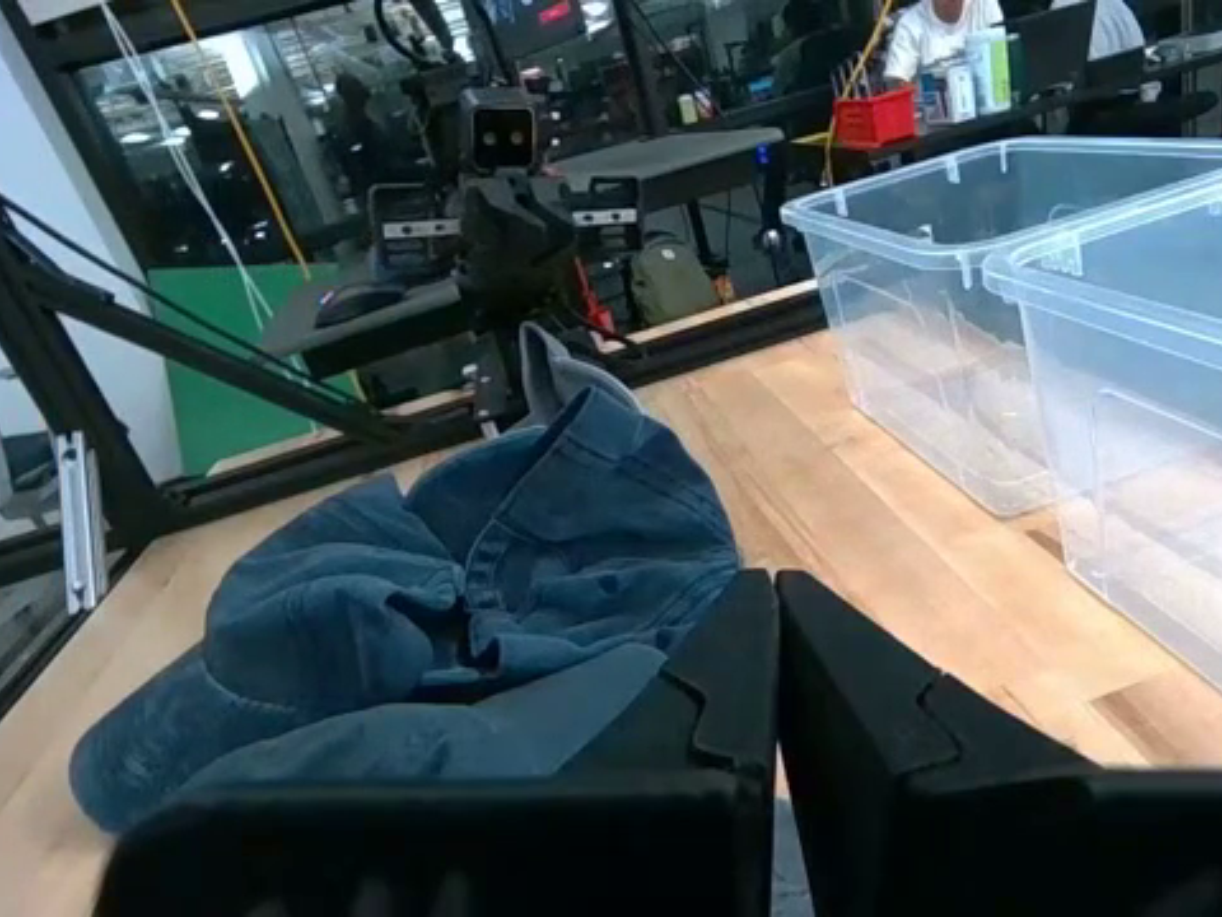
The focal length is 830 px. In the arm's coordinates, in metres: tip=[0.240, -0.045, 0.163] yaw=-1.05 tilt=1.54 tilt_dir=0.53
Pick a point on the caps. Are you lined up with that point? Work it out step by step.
Caps: pixel (474, 597)
Going straight down, the gripper lands: below the picture
Gap right in the picture ≈ -0.161 m
Gap up in the picture ≈ 0.263 m
Picture right, in the arm's axes = (cos(yaw), sin(yaw)) = (cos(-1.05), sin(-1.05)) = (0.498, -0.867)
Picture up, in the arm's axes = (-sin(yaw), cos(yaw)) = (0.867, 0.498)
Move = gap right * picture right + gap up * picture up = -0.161 * (0.498, -0.867) + 0.263 * (0.867, 0.498) = (0.148, 0.271) m
Target = tip + move = (0.240, -0.045) + (0.148, 0.271) = (0.388, 0.226) m
Length of the move = sqrt(0.148^2 + 0.271^2) = 0.309 m
Lined up (within 0.02 m)? 0.309 >= 0.02, so no
